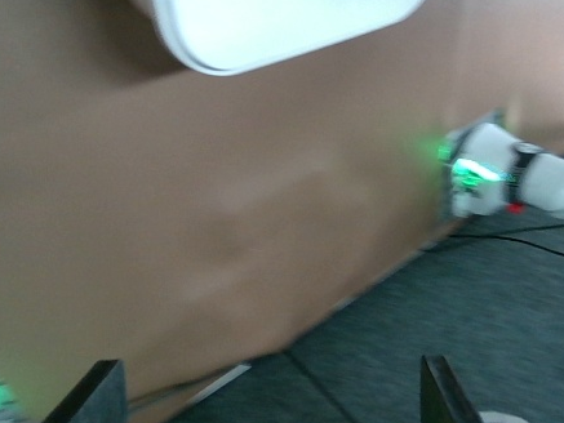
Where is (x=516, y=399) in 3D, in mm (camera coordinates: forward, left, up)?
(885, -418, -333)

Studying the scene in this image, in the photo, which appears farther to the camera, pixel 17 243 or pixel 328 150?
pixel 328 150

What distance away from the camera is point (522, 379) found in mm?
913

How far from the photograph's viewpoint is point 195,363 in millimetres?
840

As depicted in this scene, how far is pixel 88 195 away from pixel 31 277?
0.380ft

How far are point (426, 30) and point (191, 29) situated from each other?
53.9cm

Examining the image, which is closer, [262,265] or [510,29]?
[262,265]

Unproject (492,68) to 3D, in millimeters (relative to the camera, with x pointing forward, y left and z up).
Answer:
(996, -436, 295)

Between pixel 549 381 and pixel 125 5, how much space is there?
0.93m

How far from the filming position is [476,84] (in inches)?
38.84

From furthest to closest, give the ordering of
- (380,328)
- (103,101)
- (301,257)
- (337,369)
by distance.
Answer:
(380,328) > (337,369) > (301,257) > (103,101)

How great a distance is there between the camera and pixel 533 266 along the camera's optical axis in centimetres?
113.1

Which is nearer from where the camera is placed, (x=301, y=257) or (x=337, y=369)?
(x=301, y=257)

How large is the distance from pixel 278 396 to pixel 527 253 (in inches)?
26.87

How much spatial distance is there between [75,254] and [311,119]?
1.227ft

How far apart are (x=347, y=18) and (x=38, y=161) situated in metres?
0.36

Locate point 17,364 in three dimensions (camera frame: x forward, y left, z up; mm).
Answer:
(639, 324, -186)

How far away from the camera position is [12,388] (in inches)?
25.65

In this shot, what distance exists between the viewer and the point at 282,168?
29.93 inches

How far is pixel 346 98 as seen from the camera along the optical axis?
775 millimetres

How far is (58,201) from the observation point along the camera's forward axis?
1.885 ft

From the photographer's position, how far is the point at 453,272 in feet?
3.70

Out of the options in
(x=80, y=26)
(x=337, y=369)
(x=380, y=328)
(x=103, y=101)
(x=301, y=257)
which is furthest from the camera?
(x=380, y=328)
